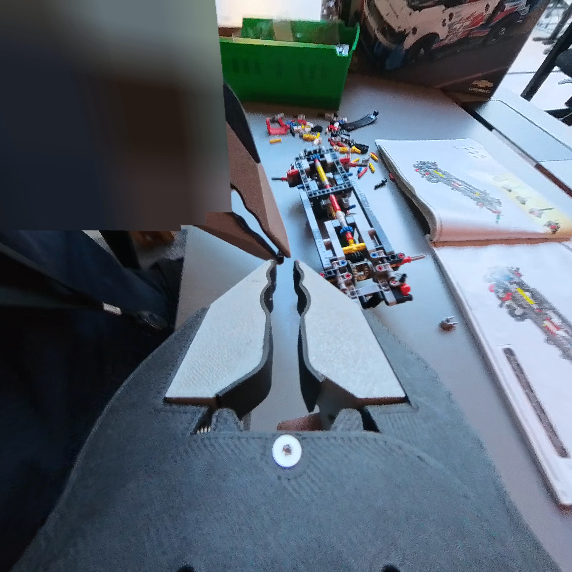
### Please tell me whether pixel [518, 380] or pixel [540, 242] is farther from the camera. Reply in plain English.
Pixel [540, 242] lies farther out.

### How far is pixel [202, 336] from me, looking through this camera? Report lengths in centimetres. Reply in plain English.
It's 8.2cm away.

### distance from pixel [540, 242] to pixel [335, 273]? Report lengths in centimetres. Reply in plain English.
Straight line: 29.5cm.

### the depth at pixel [462, 127]? Report lengths in centimetres. Reply in plain English.
Its depth is about 49.5cm.

### Pixel [241, 82] — depth? Report lengths in centimetres. Reply in plain English.
About 52.1cm.

### Give me the depth of pixel [296, 114]. Report lengths in centimetres. Reply in plain English.
That's 51.9cm.

### how far pixel [518, 380] from pixel [241, 82]
Report lengths in centimetres. Reply in plain English.
Close to 68.1cm.

